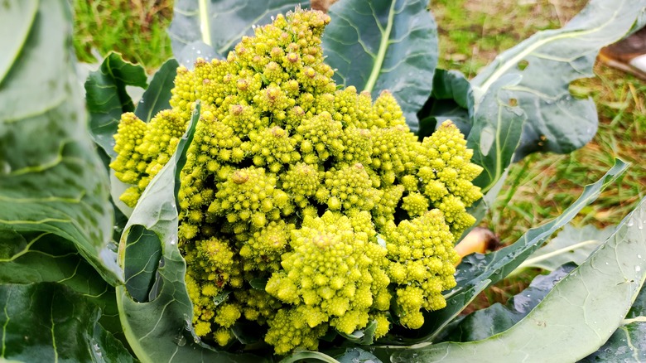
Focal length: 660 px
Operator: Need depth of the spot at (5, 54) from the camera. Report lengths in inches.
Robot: 7.9in
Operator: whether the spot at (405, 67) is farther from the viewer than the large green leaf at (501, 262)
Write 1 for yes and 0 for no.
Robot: 1
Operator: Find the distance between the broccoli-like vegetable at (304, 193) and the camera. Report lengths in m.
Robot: 0.289m
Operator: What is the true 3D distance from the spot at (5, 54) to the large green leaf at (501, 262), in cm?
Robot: 23.2cm
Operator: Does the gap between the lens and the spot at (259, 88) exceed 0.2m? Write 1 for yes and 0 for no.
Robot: 1
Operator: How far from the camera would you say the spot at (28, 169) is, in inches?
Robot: 8.2in
